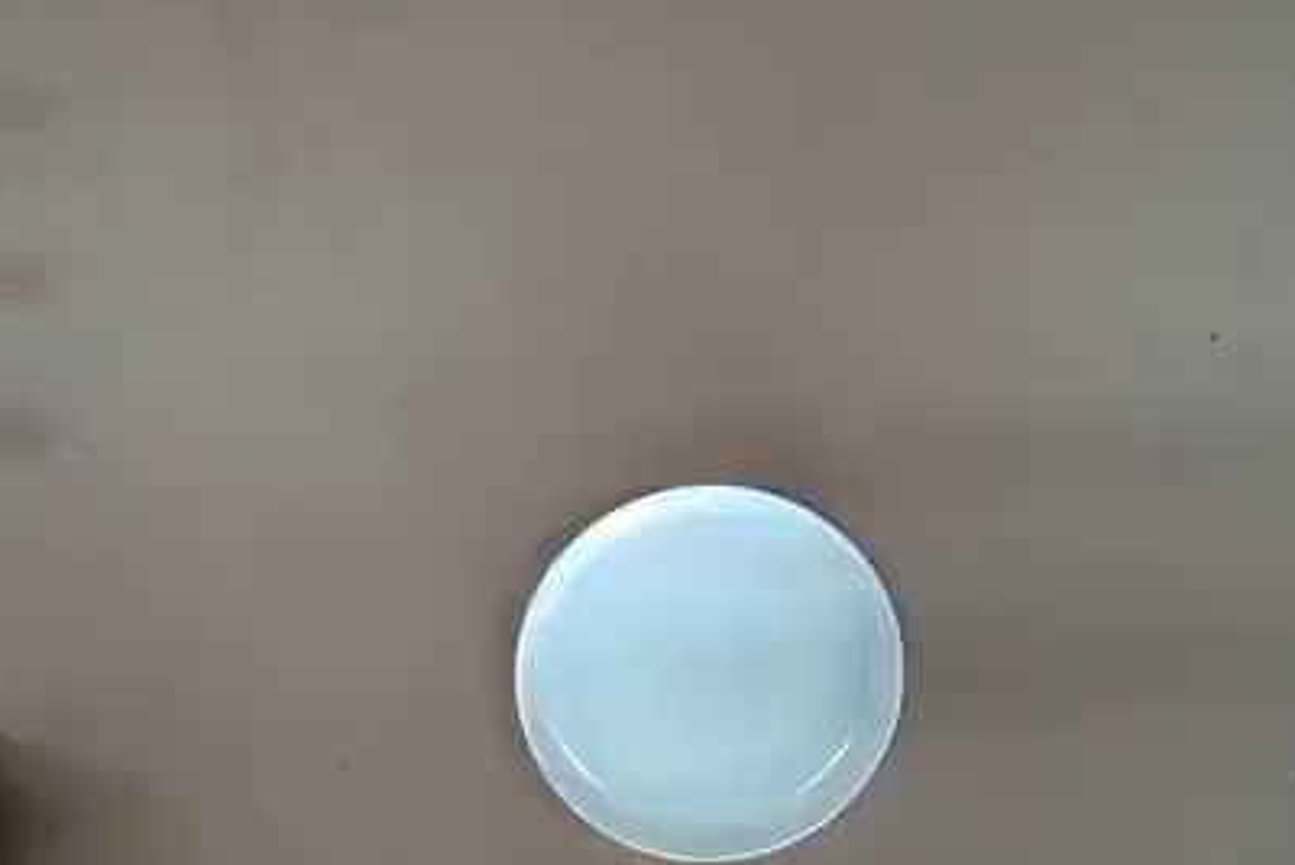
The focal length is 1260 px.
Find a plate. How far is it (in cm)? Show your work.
Location: (710, 662)
Edges: (516, 673), (901, 673)
Span in pixels = 901 − 516 = 385 px
Real span ≈ 18.6 cm
Distance from the camera = focal length × real span / span in pixels = 1260 × 18.6 / 385 = 60.9 cm
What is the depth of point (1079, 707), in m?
0.620
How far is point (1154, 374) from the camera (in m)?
0.589
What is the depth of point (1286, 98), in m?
0.565
